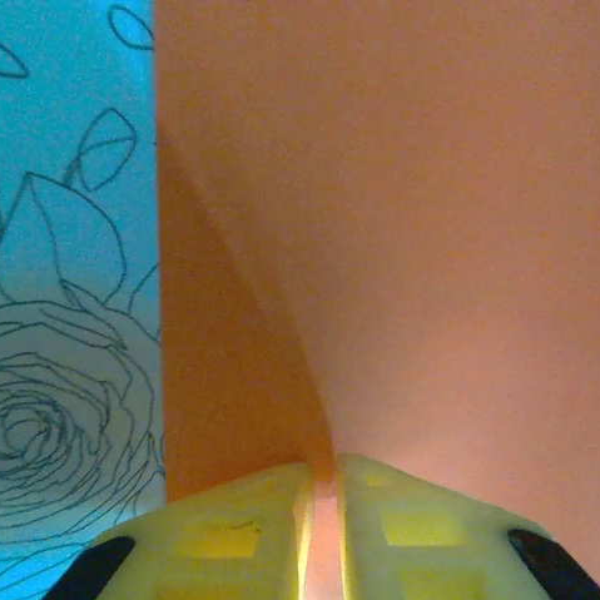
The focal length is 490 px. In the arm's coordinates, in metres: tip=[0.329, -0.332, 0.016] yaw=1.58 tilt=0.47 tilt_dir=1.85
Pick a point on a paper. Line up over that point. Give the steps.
Paper: pixel (35, 395)
Going straight down, the gripper lands at: (320, 480)
Error right in the image: about -0.043 m
Error up in the image: about 0.029 m
Image right, in the arm's axes = (cos(yaw), sin(yaw)) = (cos(1.58), sin(1.58)) = (-0.009, 1.000)
Image up, in the arm's axes = (-sin(yaw), cos(yaw)) = (-1.000, -0.009)
Move = error right * image right + error up * image up = -0.043 * (-0.009, 1.000) + 0.029 * (-1.000, -0.009) = (-0.029, -0.043) m
Goal = tip + move = (0.329, -0.332) + (-0.029, -0.043) = (0.300, -0.375) m
Length of the move = sqrt((-0.029)^2 + (-0.043)^2) = 0.052 m
Lined up before the move (within 0.02 m)? 0.052 >= 0.02, so no
